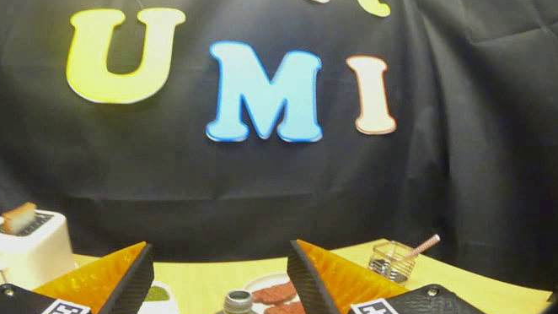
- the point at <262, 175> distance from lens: 68.7 cm
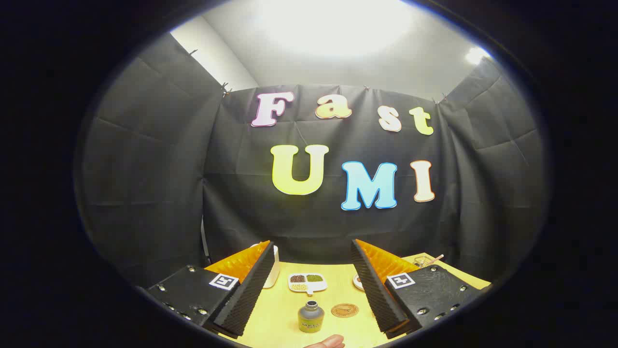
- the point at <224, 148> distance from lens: 82.8 cm
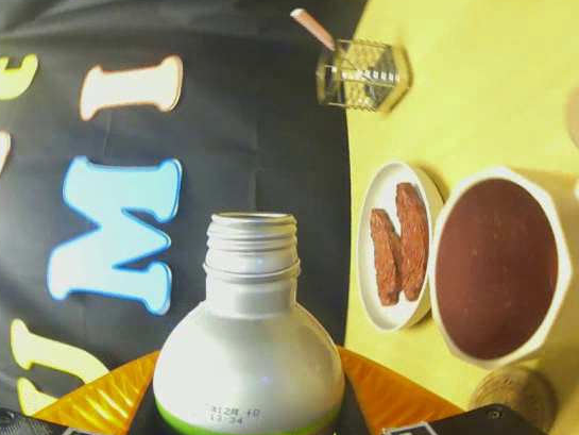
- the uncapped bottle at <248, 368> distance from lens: 8.8 cm
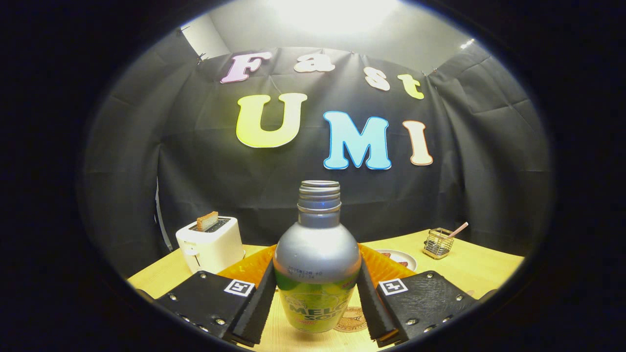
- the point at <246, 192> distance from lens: 55.8 cm
